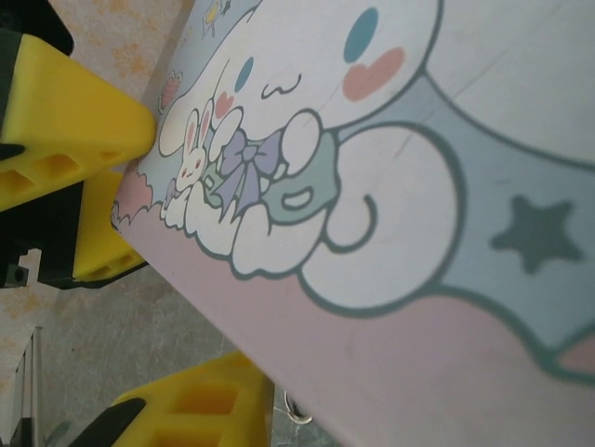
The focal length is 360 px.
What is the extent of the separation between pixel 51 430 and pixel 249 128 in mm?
418

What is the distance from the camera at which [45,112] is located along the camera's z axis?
9.4 centimetres

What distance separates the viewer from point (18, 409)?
48.2 cm

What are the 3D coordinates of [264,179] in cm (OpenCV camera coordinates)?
(-0.7, -0.7, 6.6)

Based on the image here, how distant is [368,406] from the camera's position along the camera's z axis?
0.132 feet

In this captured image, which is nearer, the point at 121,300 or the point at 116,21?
the point at 121,300

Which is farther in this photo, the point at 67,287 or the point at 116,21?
the point at 116,21

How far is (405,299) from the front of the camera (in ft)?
0.138

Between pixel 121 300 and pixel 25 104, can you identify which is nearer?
pixel 25 104

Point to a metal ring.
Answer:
(297, 410)

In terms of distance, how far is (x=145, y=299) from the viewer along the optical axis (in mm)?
279

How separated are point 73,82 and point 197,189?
5.5 centimetres

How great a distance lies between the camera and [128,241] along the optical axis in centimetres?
10.6

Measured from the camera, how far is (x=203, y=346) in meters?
0.195

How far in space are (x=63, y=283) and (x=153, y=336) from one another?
93 millimetres

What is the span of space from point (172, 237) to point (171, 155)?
2.8cm

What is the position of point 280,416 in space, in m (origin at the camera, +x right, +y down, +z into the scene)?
(-0.008, 0.075, 0.138)

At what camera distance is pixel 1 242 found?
0.491ft
